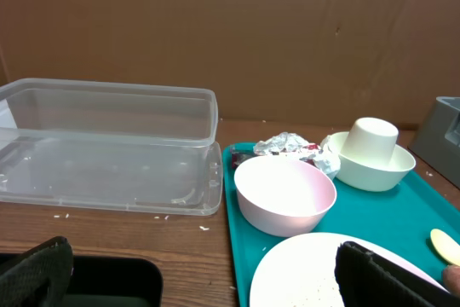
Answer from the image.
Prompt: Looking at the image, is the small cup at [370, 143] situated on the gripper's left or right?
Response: right

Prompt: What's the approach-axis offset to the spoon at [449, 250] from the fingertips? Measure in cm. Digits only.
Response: 15.6

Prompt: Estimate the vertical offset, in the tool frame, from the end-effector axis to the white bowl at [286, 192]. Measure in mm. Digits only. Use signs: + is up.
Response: -138

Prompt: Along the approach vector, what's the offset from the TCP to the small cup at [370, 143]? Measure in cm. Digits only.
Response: 28.1

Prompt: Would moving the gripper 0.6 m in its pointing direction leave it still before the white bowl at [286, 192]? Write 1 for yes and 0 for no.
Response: 0

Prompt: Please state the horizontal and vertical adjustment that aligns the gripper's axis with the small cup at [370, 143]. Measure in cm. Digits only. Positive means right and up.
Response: (+23.0, -8.3)

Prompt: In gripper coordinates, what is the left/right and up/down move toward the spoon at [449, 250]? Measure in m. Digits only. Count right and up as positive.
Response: (+0.271, -0.157)

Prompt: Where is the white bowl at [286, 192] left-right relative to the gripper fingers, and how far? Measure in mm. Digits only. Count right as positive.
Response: +110

